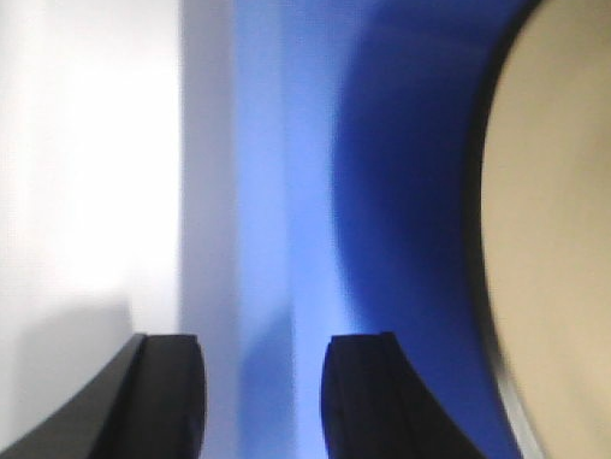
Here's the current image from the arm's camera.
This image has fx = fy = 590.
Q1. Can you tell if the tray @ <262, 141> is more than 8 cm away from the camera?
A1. Yes.

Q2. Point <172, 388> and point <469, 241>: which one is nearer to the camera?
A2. point <172, 388>

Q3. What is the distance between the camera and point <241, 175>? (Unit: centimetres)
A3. 19.3

